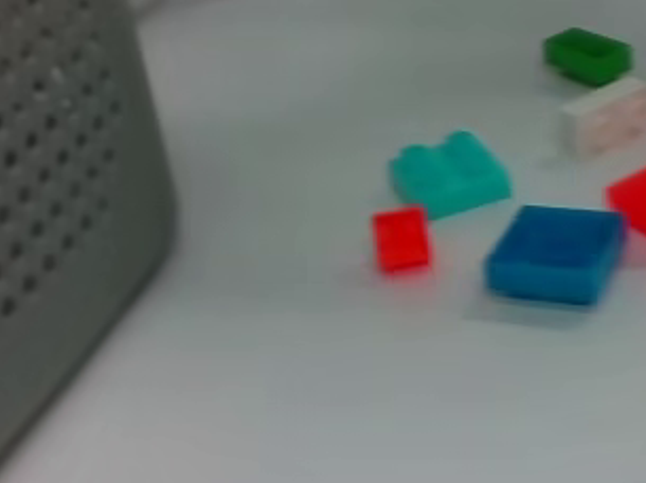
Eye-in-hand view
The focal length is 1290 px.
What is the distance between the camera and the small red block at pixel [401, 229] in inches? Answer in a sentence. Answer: That's 14.8 in.
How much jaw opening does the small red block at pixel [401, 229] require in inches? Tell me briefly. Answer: About 0.6 in.
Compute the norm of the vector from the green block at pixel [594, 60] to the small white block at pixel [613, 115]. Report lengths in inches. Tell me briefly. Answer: Looks like 1.7 in.
